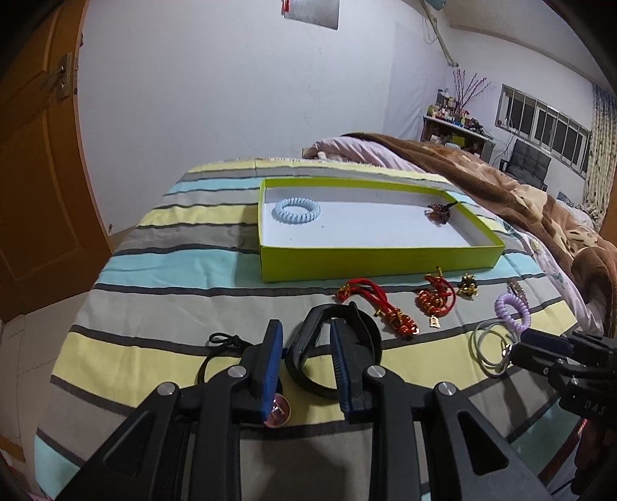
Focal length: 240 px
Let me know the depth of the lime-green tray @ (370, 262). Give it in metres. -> 0.185
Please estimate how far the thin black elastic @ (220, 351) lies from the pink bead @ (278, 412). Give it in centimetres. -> 5.4
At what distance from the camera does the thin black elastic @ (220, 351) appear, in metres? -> 0.136
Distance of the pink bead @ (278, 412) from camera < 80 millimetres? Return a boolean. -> False
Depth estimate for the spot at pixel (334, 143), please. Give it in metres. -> 0.696
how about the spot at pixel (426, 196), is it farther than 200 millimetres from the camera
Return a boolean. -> True
